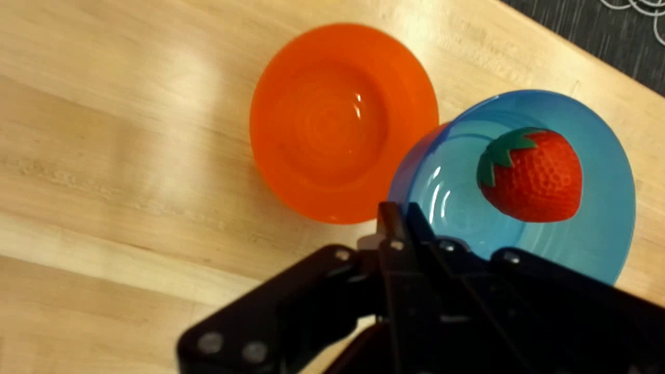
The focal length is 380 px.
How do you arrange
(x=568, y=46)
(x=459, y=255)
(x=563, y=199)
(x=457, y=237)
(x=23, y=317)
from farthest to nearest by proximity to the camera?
(x=568, y=46)
(x=23, y=317)
(x=457, y=237)
(x=563, y=199)
(x=459, y=255)

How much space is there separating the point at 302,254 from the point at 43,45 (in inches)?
8.35

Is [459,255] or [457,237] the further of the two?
[457,237]

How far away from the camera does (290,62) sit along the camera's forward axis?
242 mm

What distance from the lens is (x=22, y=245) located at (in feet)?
0.805

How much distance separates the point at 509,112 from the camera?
183 millimetres

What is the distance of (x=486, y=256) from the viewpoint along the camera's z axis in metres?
0.208

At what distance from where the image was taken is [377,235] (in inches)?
5.81

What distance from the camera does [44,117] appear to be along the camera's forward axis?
0.235 meters

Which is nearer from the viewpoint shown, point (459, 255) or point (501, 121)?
point (459, 255)

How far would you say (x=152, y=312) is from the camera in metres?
0.272

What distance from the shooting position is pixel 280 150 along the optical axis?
0.864 ft

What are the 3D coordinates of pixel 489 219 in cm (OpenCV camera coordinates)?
(8.5, 1.8, 20.8)

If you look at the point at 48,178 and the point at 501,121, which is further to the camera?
the point at 48,178

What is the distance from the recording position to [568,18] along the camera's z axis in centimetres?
117.9

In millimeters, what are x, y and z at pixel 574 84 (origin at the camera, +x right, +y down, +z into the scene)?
(203, -86, 321)

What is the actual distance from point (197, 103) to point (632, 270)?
0.422 meters

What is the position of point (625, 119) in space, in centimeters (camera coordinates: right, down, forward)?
(26.0, -6.0, 33.9)

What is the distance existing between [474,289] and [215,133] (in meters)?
0.211

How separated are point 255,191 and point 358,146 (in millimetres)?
83

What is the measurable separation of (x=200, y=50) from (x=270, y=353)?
221 millimetres

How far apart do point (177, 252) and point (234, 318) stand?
19.9 centimetres

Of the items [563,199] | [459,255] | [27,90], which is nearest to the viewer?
[459,255]
